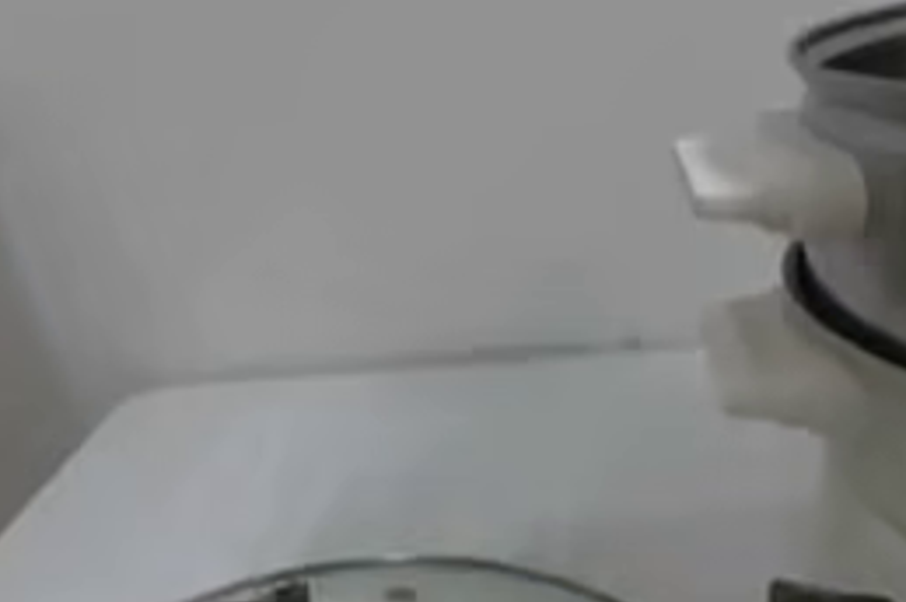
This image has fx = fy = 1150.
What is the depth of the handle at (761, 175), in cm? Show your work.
Real size ≈ 5.1 cm
Edge pixels: (683, 175), (862, 175)
Apparent size = 862 - 683 = 179 px
Distance = focal length · real size / apparent size = 1150 · 5.1 / 179 = 32.8 cm
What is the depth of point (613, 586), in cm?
48.3
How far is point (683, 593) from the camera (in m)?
0.474
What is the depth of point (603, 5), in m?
0.655
